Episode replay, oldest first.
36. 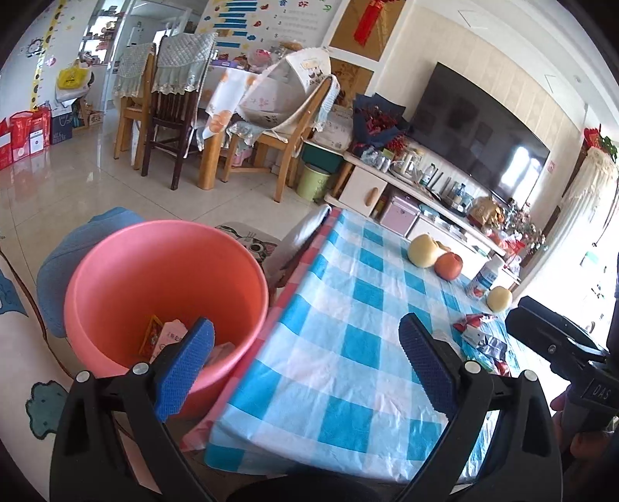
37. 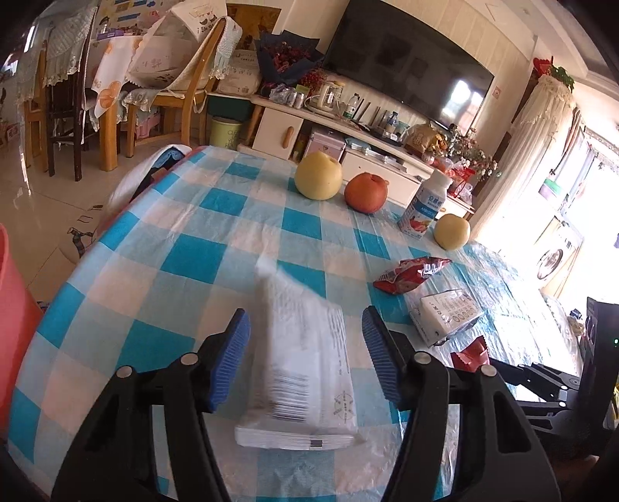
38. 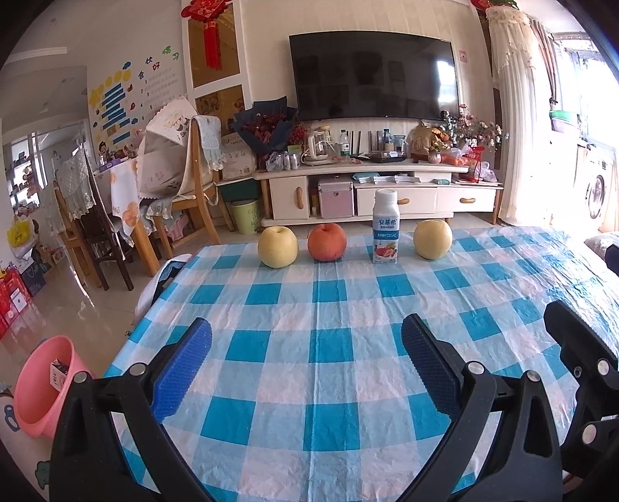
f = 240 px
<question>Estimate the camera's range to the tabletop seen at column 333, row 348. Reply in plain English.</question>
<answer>In camera coordinates, the tabletop seen at column 333, row 348 has a depth of 28.3 cm.</answer>
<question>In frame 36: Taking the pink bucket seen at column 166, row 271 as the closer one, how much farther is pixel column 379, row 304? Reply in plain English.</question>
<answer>Depth-wise, pixel column 379, row 304 exceeds the pink bucket seen at column 166, row 271 by 8.3 cm.</answer>
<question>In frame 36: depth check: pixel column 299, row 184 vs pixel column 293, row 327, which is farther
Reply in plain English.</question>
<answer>From the camera's viewpoint, the farther of pixel column 299, row 184 and pixel column 293, row 327 is pixel column 299, row 184.</answer>
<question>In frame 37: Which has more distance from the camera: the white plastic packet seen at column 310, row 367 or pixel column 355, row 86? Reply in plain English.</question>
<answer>Out of pixel column 355, row 86 and the white plastic packet seen at column 310, row 367, the one further from the camera is pixel column 355, row 86.</answer>
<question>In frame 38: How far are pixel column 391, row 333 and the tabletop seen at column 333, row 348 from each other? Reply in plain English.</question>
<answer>In the real scene, pixel column 391, row 333 and the tabletop seen at column 333, row 348 are separated by 8.0 cm, point to point.</answer>
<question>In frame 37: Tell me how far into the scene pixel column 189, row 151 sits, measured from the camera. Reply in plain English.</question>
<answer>The scene depth at pixel column 189, row 151 is 39.6 cm.</answer>
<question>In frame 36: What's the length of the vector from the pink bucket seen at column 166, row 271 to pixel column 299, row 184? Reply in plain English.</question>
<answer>distance from the pink bucket seen at column 166, row 271 to pixel column 299, row 184 is roughly 159.1 cm</answer>
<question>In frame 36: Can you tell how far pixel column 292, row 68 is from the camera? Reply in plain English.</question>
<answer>Pixel column 292, row 68 lies at roughly 100.9 cm from the camera.</answer>
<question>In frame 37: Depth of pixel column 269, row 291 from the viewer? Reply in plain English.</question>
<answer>The camera sees pixel column 269, row 291 at a depth of 16.4 cm.</answer>
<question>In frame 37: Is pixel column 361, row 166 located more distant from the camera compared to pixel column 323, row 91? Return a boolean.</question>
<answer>true</answer>
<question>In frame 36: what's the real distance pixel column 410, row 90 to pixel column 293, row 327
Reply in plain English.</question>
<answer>A straight line from pixel column 410, row 90 to pixel column 293, row 327 would be 186.9 cm long.</answer>
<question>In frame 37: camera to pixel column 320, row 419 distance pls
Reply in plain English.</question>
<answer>Pixel column 320, row 419 lies at roughly 12.2 cm from the camera.</answer>
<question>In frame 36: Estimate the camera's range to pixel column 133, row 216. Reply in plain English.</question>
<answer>Looking through the camera, pixel column 133, row 216 is about 33.2 cm away.</answer>
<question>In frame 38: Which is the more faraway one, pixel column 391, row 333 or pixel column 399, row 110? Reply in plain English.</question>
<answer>Comparing pixel column 399, row 110 and pixel column 391, row 333, the more distant object is pixel column 399, row 110.</answer>
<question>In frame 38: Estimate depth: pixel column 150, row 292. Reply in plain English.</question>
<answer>Pixel column 150, row 292 has a depth from the camera of 41.3 cm.</answer>
